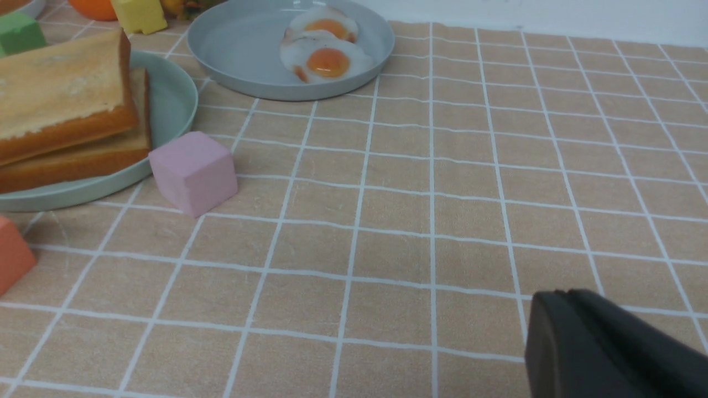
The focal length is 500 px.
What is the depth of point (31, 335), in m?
0.250
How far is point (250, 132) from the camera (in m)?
0.383
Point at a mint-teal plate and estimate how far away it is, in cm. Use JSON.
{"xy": [173, 89], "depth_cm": 40.2}
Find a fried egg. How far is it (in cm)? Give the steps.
Pixel: (323, 18)
Endpoints: (292, 20), (357, 25)
Size in the image = √((357 - 292)² + (25 - 20)²) = 65 px
True size ≈ 6.7 cm
Distance = focal length · true size / size in the image = 500 · 6.7 / 65 = 51.5 cm
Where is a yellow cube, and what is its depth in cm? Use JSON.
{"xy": [136, 21], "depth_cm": 47.5}
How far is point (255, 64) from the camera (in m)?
0.452
